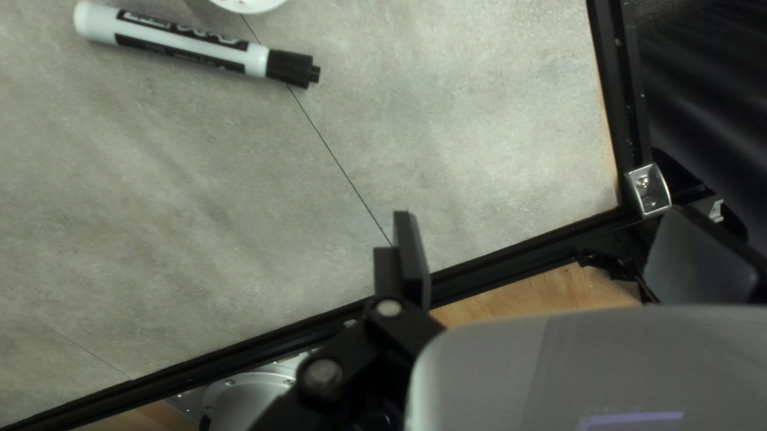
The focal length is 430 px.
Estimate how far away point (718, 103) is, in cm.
32.3
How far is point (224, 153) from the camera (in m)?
0.26
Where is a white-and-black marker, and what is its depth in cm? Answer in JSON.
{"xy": [108, 24], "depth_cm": 19.9}
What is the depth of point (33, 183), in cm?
26.3
